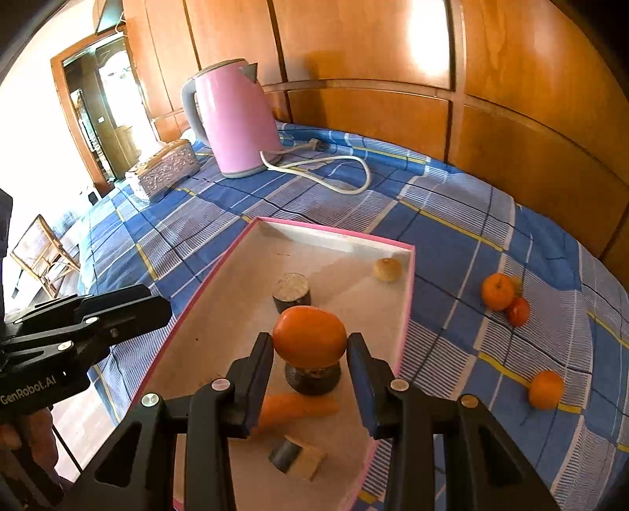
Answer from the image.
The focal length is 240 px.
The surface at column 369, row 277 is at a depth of 241 mm.
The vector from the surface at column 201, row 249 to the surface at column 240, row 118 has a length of 251 mm.
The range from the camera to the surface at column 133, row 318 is 98 mm.
